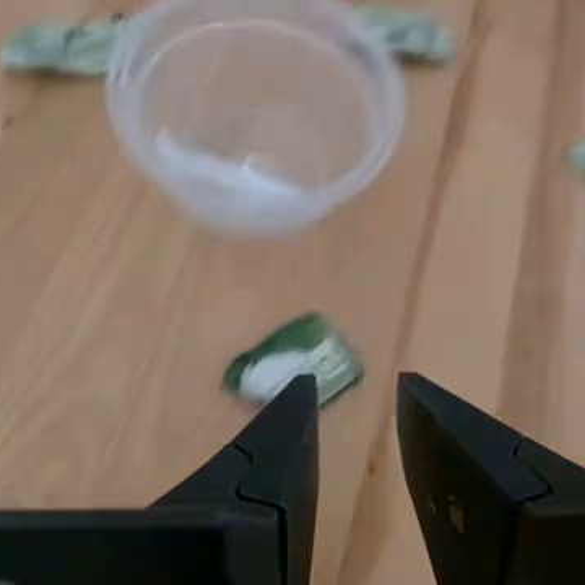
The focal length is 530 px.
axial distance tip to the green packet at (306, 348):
3.8 inches
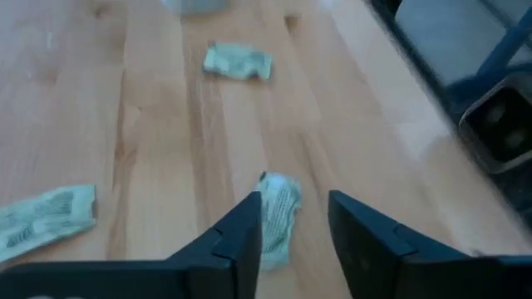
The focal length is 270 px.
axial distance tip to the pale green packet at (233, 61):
5.0 inches
